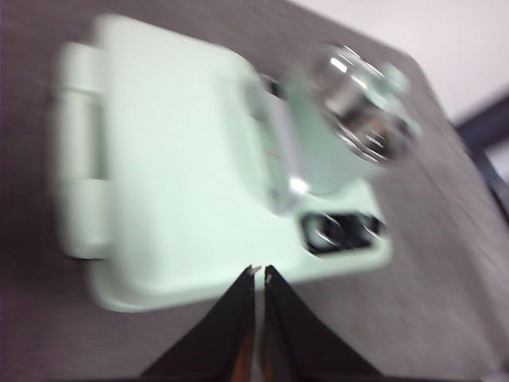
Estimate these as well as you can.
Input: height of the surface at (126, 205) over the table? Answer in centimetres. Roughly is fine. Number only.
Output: 9
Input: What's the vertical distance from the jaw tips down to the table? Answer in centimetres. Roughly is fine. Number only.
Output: 22
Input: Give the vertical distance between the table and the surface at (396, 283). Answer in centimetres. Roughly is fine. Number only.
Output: 0
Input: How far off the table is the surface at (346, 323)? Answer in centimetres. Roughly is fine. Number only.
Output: 0
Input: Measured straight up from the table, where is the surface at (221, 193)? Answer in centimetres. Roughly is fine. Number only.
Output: 9
